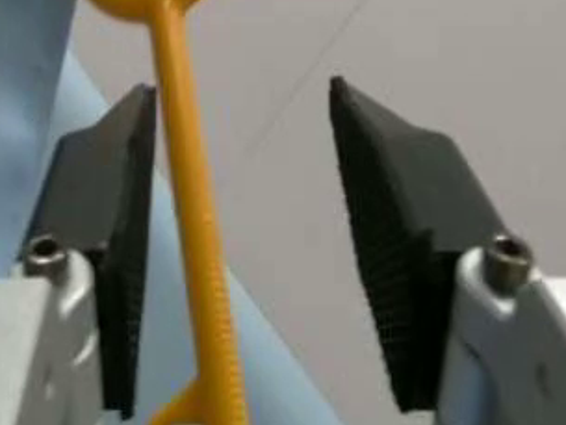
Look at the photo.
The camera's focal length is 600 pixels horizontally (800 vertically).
<question>What's the camera's distance to the point at column 266, row 251 in millimeters? Just the number.</question>
<answer>654</answer>
<question>Please tell me the depth of the point at column 281, row 47 as seen from the camera. Give it in millimeters. Just the number.</question>
<answer>699</answer>
<question>Compute the depth of the point at column 275, row 210 in camera coordinates. Give it in millimeters. Just the number.</question>
<answer>662</answer>
<question>Checking: how far is the point at column 255, row 307 from my camera right now in millimeters? Just the number.</question>
<answer>620</answer>
